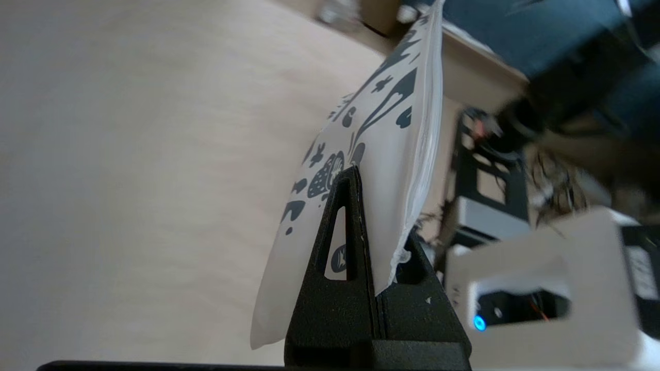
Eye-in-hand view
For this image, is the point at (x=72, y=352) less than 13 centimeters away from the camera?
No

